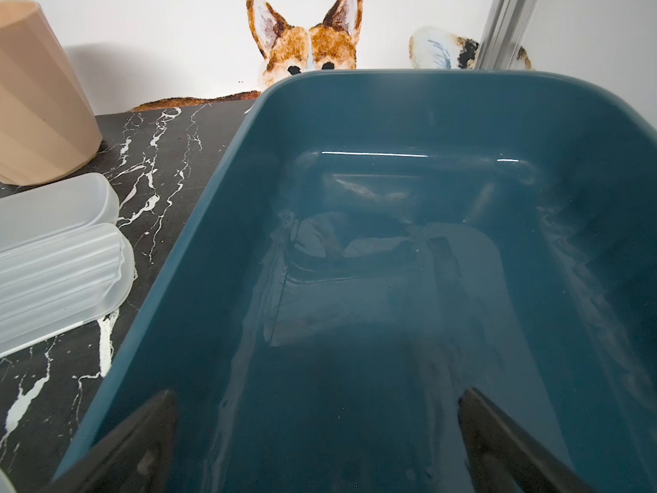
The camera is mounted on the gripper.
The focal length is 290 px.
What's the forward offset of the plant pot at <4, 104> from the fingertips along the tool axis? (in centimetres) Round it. 19 centimetres or so.
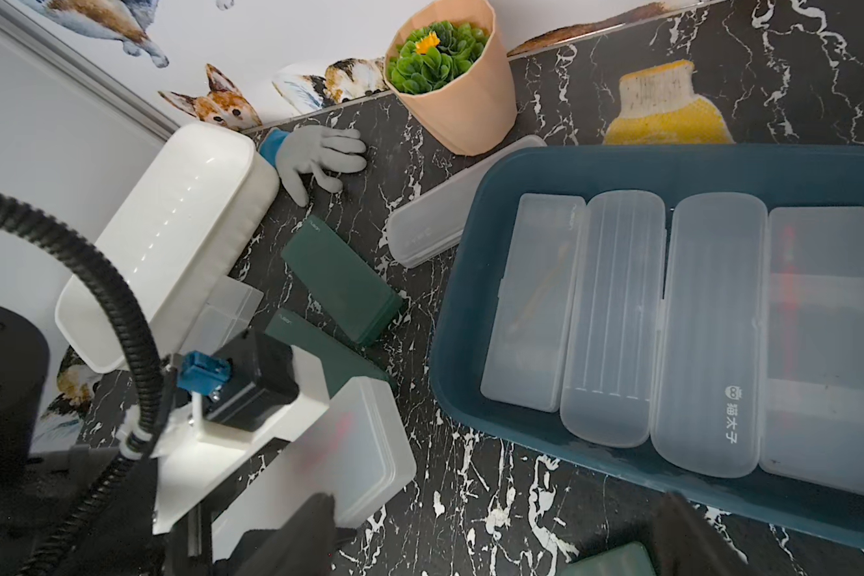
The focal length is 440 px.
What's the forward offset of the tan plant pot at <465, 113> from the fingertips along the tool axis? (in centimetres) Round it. 44 centimetres or so.
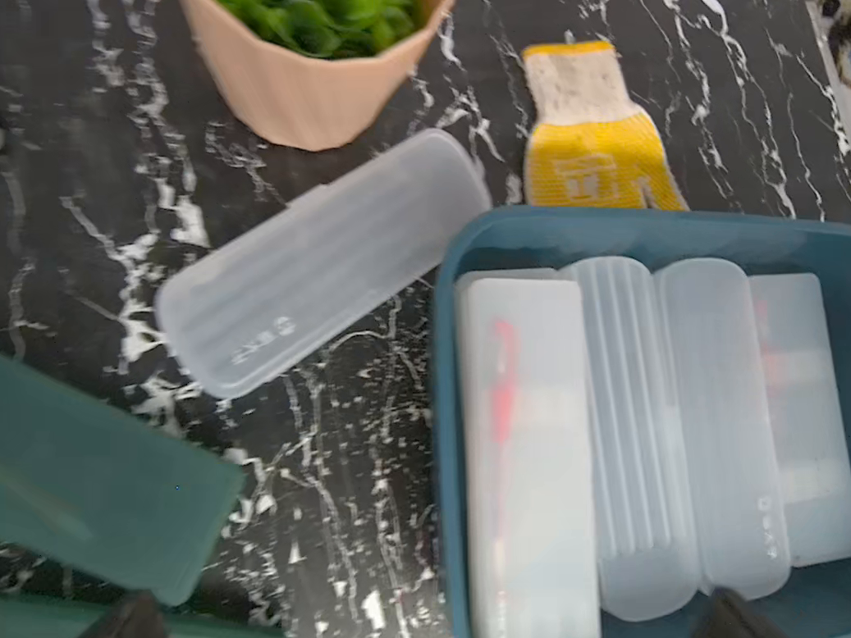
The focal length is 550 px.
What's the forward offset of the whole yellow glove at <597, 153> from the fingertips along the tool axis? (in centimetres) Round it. 36 centimetres or so.
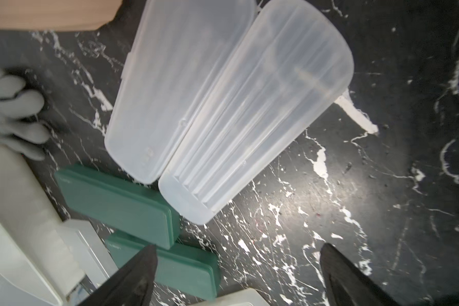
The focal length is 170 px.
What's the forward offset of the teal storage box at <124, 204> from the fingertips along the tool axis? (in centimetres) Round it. 11 centimetres or so.
